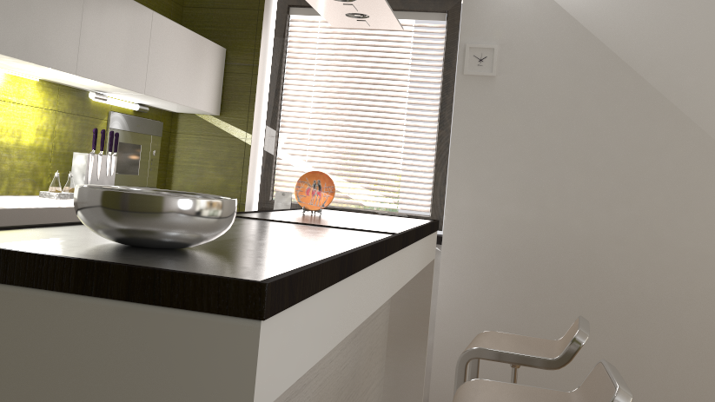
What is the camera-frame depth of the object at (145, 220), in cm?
150.1
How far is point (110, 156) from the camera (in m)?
3.958
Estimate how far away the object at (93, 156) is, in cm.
380.0
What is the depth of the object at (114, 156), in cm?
401.4
